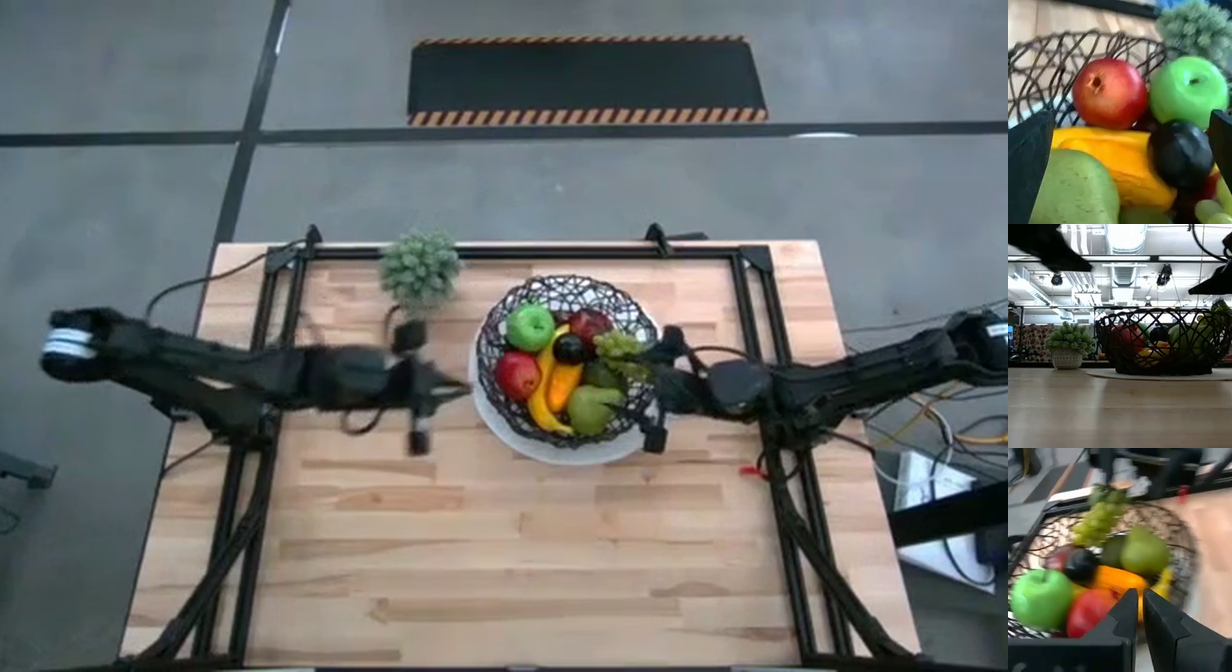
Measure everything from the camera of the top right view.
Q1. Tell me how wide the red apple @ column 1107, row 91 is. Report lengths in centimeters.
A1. 8cm

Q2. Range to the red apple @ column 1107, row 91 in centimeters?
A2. 24cm

